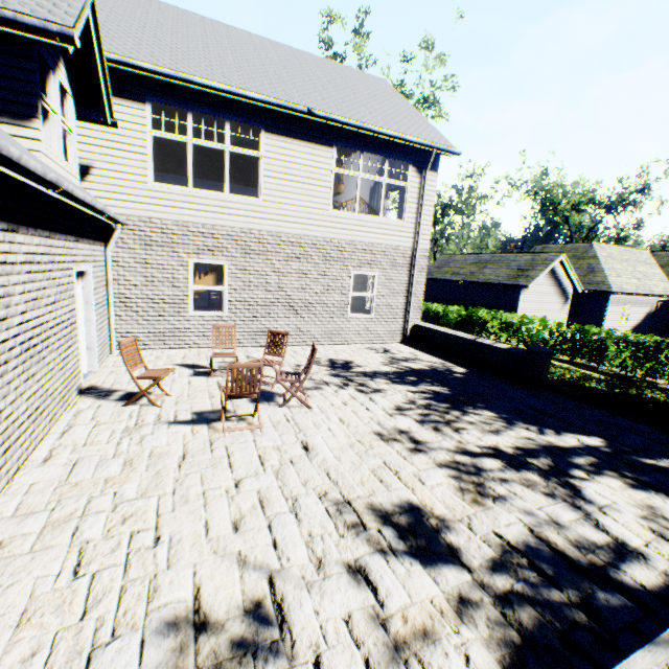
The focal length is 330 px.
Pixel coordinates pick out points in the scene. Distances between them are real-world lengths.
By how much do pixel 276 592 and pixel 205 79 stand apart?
34.5ft

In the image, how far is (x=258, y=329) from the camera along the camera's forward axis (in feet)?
34.2

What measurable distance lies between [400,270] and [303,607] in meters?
10.8

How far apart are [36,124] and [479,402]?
29.8 ft

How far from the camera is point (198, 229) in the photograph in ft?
30.1

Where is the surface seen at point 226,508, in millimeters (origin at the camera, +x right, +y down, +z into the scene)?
(-1137, 1829, 3516)

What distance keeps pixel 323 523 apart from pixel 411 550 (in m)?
0.88

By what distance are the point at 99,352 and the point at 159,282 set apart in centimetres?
244

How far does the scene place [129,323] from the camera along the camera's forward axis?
898cm

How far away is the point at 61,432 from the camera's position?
15.6 feet

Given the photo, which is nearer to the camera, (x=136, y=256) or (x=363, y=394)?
(x=363, y=394)

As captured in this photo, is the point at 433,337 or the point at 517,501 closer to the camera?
the point at 517,501

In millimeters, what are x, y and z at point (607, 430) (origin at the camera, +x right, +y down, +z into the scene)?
(5053, 1768, 6184)

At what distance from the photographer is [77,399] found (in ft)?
19.1

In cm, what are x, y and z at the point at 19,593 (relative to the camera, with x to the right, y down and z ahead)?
(-236, 194, 250)

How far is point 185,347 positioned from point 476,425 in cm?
787

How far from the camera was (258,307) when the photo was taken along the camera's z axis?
1028 centimetres

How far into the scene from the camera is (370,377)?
27.0ft

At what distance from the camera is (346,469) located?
436 cm

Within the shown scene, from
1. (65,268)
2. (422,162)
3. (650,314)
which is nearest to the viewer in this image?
(65,268)

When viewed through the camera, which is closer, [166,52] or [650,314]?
[166,52]

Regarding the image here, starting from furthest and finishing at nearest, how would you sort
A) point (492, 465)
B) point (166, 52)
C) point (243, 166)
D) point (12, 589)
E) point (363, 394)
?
1. point (243, 166)
2. point (166, 52)
3. point (363, 394)
4. point (492, 465)
5. point (12, 589)

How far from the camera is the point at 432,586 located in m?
2.80
